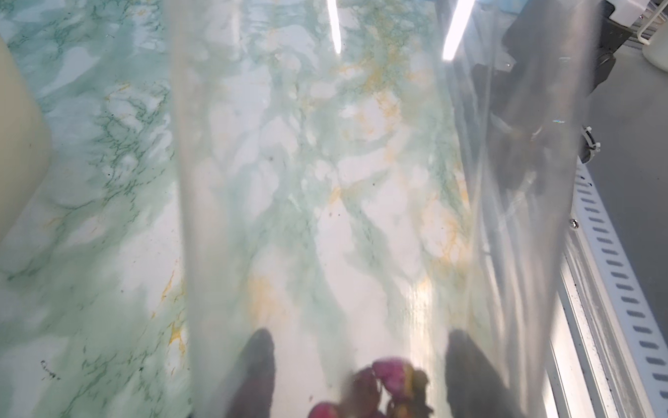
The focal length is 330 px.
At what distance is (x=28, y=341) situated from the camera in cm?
21.6

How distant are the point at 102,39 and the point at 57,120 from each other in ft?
0.369

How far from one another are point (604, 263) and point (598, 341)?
0.079 metres

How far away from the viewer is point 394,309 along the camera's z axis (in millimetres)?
275

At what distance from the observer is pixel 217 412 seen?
72 mm

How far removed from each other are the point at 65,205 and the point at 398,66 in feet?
1.153

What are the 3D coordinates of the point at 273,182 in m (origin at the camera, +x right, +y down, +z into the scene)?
(-0.055, -0.026, 0.318)

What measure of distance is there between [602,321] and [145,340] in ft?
1.140

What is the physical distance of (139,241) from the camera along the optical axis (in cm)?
25.4

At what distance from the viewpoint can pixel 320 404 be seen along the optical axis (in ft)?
0.275

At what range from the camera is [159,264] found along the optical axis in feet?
0.815

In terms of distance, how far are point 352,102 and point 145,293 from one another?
26.0 centimetres

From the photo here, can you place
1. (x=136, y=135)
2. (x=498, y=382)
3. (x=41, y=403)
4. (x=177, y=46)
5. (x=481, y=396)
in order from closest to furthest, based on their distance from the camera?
(x=481, y=396) → (x=41, y=403) → (x=498, y=382) → (x=136, y=135) → (x=177, y=46)

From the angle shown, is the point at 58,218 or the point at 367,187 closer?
the point at 58,218

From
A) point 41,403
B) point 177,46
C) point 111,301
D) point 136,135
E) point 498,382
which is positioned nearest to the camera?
point 41,403

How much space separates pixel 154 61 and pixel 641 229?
0.547m

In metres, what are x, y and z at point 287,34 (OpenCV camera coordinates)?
(-0.057, -0.208, 0.399)

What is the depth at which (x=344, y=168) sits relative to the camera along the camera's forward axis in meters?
0.334

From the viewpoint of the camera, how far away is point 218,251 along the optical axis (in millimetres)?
284

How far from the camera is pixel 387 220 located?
0.309 m

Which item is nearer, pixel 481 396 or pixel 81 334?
pixel 481 396

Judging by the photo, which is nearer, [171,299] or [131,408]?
[131,408]

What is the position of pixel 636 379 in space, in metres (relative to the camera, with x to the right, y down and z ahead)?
(0.234, 0.122, 0.264)
